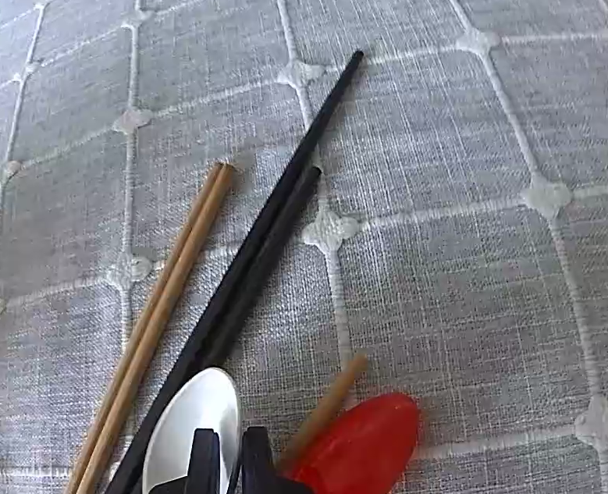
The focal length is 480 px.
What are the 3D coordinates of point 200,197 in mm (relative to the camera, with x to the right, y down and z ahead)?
(-35, -17, 162)

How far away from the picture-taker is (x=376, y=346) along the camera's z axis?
0.441 feet

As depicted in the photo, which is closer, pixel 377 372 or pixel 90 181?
pixel 377 372

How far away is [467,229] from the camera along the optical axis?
142mm

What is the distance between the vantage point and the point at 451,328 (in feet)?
0.432

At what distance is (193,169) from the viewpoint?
0.173 metres

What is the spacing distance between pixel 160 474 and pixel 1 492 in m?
0.086

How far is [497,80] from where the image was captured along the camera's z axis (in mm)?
160

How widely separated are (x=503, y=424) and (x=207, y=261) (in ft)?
0.345

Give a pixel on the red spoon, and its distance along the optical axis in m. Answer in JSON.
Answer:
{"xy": [359, 458], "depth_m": 0.113}

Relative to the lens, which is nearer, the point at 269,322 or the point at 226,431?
the point at 226,431

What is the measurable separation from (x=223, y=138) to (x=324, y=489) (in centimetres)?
12.5

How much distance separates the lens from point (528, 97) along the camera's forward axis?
15.5 centimetres

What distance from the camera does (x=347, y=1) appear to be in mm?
190

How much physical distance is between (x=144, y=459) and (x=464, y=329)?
0.097m

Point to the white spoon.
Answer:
(183,435)

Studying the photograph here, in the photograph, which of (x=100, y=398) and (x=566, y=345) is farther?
(x=100, y=398)

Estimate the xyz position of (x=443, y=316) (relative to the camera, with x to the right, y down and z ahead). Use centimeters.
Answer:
(4.0, 1.9, 13.3)

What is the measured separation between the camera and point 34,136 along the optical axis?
204mm
